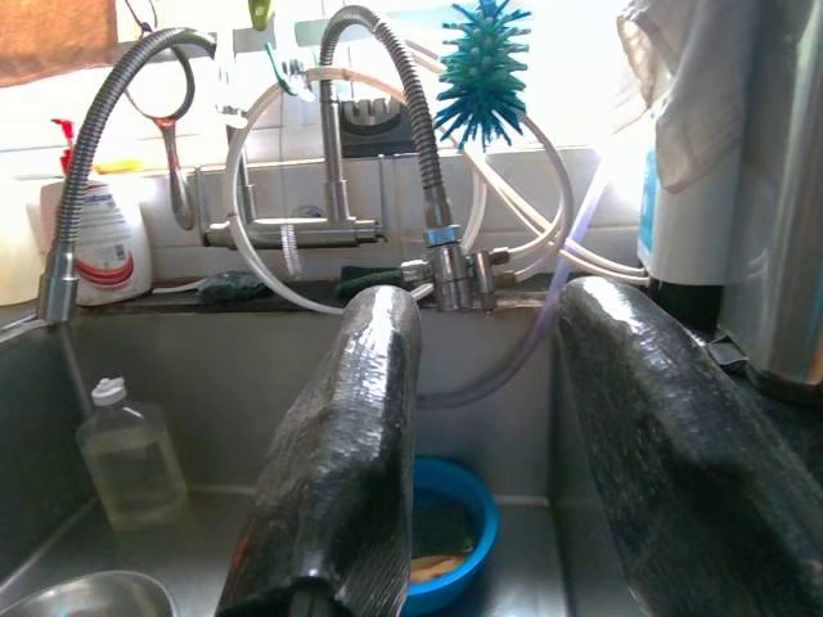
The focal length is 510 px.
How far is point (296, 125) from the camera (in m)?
0.526
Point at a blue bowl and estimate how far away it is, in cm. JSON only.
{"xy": [439, 476], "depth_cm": 50.9}
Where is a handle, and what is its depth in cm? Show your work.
Pixel: (178, 185)
Endpoints: (165, 118), (187, 229)
Size in pixels = √((187 - 165)² + (229 - 118)²) = 113 px
Actual size ≈ 12.0 cm
Distance = focal length · actual size / size in pixels = 510 · 12.0 / 113 = 54.2 cm
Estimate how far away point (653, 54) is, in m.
0.365
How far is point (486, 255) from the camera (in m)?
0.331
